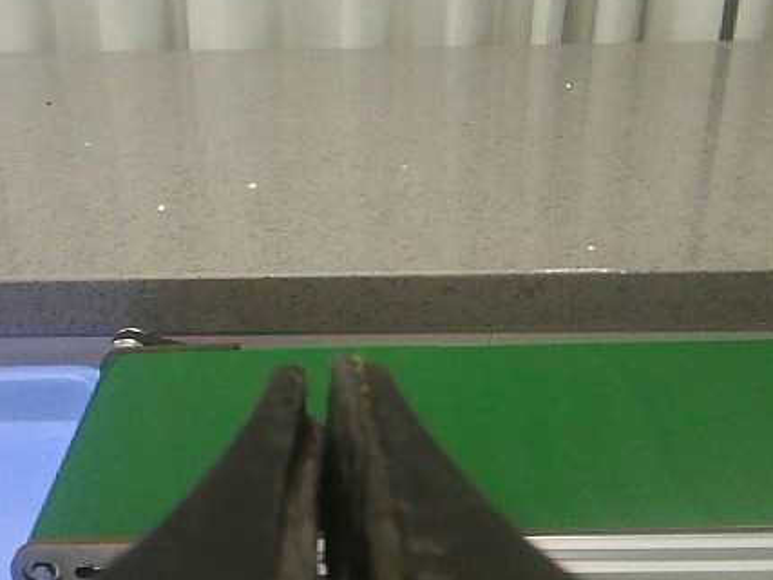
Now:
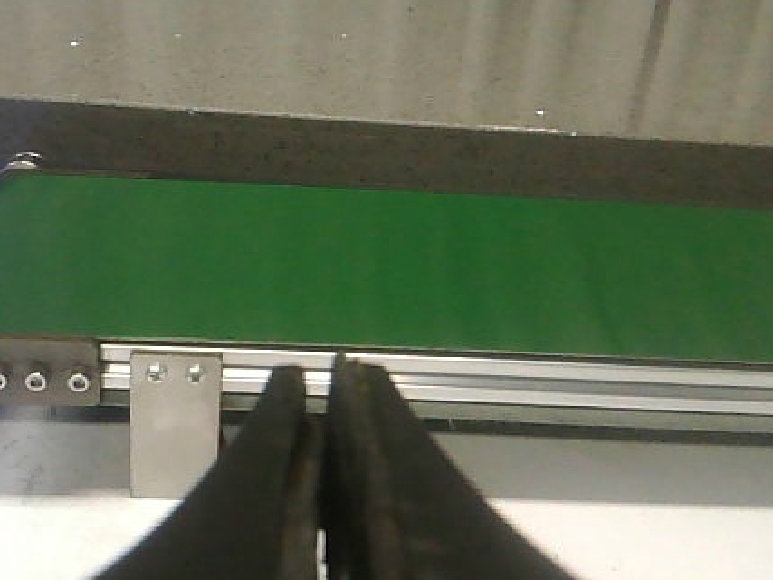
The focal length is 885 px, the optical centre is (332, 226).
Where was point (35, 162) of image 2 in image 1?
[136, 338]
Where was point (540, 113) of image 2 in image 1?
[592, 249]
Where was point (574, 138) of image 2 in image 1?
[624, 276]
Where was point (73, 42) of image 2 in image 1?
[160, 206]
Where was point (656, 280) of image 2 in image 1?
[706, 435]
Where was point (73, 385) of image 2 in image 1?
out of view
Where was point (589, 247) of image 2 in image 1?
[642, 400]
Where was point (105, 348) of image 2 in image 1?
hidden
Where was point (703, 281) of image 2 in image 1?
[752, 433]
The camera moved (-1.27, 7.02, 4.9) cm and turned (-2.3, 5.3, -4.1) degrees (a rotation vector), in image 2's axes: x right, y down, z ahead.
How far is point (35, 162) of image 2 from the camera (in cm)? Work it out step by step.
Same point in image 1: (136, 338)
Lens distortion: small
Corrected for the turn = (136, 338) rotated by (2.3, -5.3, 4.1) degrees = (43, 287)
Disparity in y = 287 − 162 = 125 px
Pixels from centre = 287 − 226 = 61 px
Depth = (focal length × move down − pixels from centre × move ahead) / disparity = (885 × 7.02 − 61 × 4.9) / 125 = (6212.7 − 298.9) / 125 = 5913.8 / 125 = 47.3 cm
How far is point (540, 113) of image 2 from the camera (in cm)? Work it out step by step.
Same point in image 1: (592, 249)
Lens distortion: small
Corrected for the turn = (592, 249) rotated by (2.3, -5.3, 4.1) degrees = (504, 229)
Disparity in y = 229 − 113 = 116 px
Pixels from centre = 229 − 226 = 3 px
Depth = (focal length × move down − pixels from centre × move ahead) / disparity = (885 × 7.02 − 3 × 4.9) / 116 = (6212.7 − 14.7) / 116 = 6198 / 116 = 53.4 cm
